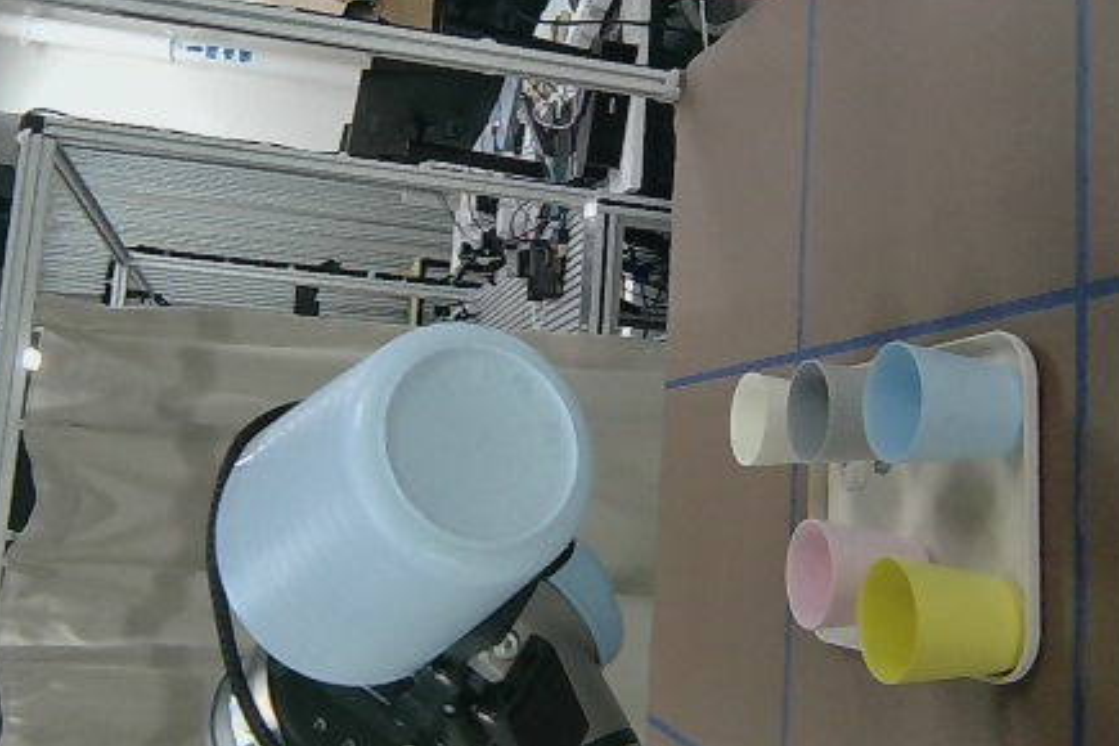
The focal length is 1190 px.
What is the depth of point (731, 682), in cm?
117.4
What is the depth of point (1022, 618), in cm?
72.0
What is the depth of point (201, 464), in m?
1.903
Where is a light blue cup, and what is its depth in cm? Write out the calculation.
Location: (935, 405)
Edges: (863, 402), (1022, 402)
Span in pixels = 1022 - 863 = 159 px
Real span ≈ 9.7 cm
Distance from the camera = focal length × real span / span in pixels = 1190 × 9.7 / 159 = 72.6 cm
